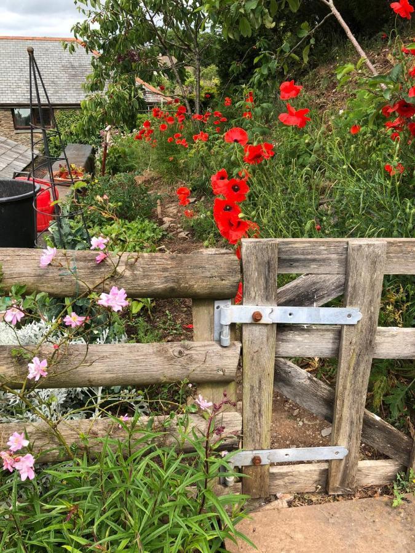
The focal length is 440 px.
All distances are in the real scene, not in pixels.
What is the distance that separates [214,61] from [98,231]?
740 centimetres

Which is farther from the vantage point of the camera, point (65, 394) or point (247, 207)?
point (247, 207)

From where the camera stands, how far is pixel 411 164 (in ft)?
8.31

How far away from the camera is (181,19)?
7145 millimetres

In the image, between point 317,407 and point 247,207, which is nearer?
point 317,407

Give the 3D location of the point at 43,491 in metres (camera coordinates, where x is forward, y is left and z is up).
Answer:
(2.08, 0.78, -1.03)

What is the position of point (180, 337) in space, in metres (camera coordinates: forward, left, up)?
(3.35, 0.21, -0.47)

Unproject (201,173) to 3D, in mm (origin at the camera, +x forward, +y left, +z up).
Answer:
(6430, 91, 1522)

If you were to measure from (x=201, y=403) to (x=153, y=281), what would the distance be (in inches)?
19.8

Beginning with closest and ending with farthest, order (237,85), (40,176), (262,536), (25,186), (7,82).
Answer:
(262,536), (25,186), (237,85), (40,176), (7,82)

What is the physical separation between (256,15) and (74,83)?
75.9 feet

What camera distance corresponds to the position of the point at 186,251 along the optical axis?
15.6ft

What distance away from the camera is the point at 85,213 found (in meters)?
4.74

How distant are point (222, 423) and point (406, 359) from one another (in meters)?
1.23

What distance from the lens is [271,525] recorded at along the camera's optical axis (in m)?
2.06

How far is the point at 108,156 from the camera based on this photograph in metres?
9.80

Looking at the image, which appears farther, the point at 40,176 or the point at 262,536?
the point at 40,176

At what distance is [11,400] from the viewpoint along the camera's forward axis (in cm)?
229

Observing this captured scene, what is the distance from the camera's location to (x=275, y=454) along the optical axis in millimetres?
2047

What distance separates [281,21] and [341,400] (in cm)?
854

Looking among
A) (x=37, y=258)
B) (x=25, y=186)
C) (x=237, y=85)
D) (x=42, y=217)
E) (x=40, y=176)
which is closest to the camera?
(x=37, y=258)

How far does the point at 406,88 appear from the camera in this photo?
2256mm

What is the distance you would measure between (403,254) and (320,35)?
27.8 ft
